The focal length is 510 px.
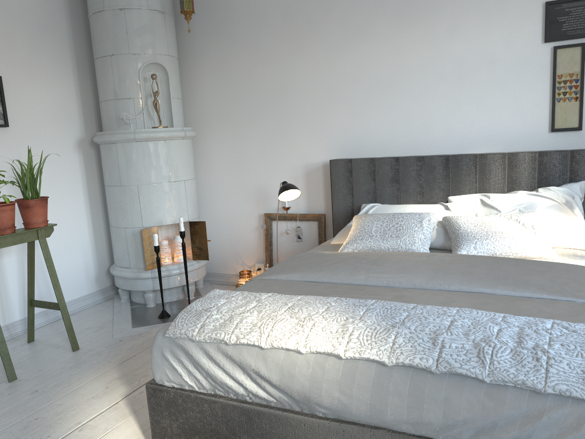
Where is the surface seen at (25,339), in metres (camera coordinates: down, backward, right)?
(0.74, -3.39, -1.79)

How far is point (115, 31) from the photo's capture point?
3.58 metres

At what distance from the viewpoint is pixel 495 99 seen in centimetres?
323

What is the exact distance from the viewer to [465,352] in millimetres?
1462

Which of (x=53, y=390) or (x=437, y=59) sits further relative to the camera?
(x=437, y=59)

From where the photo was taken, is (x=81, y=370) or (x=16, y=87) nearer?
(x=81, y=370)

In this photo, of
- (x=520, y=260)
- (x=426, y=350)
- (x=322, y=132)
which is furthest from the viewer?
(x=322, y=132)

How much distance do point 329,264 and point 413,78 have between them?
166cm

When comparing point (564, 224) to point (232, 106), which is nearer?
point (564, 224)

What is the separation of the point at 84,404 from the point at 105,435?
34cm

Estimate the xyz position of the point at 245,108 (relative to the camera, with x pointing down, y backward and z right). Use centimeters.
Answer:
(-96, -404, -38)

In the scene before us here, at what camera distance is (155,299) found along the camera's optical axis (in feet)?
12.8

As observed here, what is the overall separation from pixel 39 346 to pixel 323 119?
2.48m

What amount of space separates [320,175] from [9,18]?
2392mm

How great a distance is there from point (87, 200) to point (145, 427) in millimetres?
2320

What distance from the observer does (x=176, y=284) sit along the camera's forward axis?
12.8 feet

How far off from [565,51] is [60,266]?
146 inches

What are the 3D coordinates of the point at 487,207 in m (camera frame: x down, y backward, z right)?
(-0.13, -3.09, 1.19)

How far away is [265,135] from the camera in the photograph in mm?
4002

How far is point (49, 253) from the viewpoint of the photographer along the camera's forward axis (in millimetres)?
3119

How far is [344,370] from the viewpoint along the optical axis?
157 centimetres

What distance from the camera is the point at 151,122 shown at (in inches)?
150

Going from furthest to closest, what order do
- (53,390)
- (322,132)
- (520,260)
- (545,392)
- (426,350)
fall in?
(322,132), (53,390), (520,260), (426,350), (545,392)
